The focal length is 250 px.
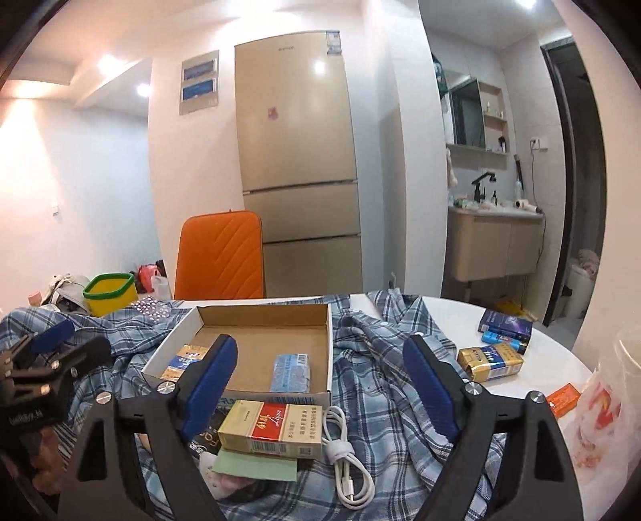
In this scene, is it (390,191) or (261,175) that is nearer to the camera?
(261,175)

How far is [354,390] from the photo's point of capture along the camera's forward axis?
256 mm

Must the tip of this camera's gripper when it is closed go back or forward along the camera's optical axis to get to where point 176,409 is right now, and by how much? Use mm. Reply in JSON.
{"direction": "back", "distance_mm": 68}

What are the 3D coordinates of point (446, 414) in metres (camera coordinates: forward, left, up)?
(0.063, -0.041, -0.047)

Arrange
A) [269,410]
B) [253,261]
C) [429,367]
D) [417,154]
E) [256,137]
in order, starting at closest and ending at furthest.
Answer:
[429,367]
[269,410]
[253,261]
[256,137]
[417,154]

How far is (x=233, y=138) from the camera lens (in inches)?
54.82

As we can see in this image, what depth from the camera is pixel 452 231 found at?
49.29 inches

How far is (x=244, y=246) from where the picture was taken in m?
0.675

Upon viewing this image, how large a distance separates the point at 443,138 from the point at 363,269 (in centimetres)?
103.6

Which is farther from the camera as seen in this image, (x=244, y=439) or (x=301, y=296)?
(x=301, y=296)

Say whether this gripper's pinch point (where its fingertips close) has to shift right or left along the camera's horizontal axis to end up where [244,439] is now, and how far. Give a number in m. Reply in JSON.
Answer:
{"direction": "left", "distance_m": 0.064}

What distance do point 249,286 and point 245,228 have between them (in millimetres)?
166

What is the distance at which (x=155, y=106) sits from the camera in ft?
4.110

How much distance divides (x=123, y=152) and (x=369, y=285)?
3347 mm

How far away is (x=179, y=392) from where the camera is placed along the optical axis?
0.217 ft

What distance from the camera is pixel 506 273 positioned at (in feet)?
4.100

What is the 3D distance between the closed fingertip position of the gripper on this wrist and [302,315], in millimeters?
269

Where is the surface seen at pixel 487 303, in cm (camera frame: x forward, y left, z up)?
(172.3, -141.2, -27.8)

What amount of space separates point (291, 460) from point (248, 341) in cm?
22.9

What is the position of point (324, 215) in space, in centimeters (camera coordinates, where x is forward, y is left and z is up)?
(107.8, -1.8, 24.2)

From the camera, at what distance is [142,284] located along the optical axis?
242.1cm

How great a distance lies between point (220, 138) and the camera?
1387mm

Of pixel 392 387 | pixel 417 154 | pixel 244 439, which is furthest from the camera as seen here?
pixel 417 154

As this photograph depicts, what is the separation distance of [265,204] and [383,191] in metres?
0.817

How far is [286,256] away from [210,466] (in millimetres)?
1022

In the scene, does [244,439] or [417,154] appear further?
[417,154]

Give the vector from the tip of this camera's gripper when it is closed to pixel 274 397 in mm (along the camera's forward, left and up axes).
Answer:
(94, 48, -92)
